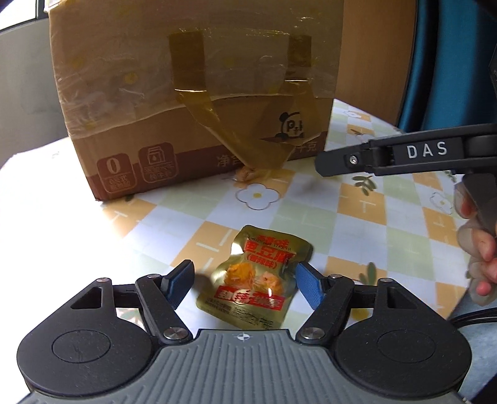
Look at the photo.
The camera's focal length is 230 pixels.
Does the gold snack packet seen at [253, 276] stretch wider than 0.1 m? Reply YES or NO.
NO
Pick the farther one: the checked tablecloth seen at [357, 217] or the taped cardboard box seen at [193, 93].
the checked tablecloth
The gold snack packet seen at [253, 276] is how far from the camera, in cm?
15.7 cm
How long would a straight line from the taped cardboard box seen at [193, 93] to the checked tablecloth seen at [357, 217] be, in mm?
191 mm
